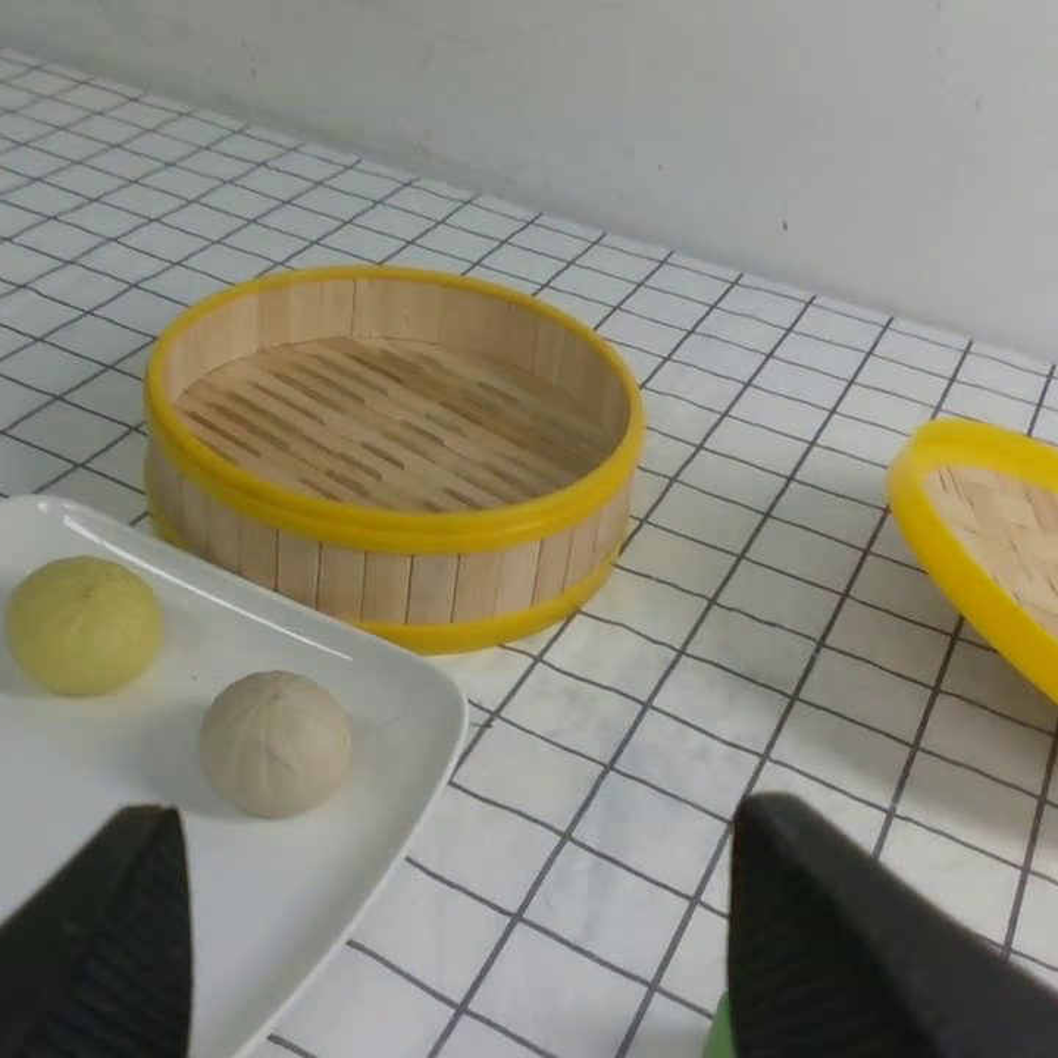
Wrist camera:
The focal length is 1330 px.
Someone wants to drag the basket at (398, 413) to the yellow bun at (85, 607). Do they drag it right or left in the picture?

Left

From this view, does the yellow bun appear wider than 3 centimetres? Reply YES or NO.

YES

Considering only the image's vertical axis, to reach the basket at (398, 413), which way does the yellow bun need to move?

Up

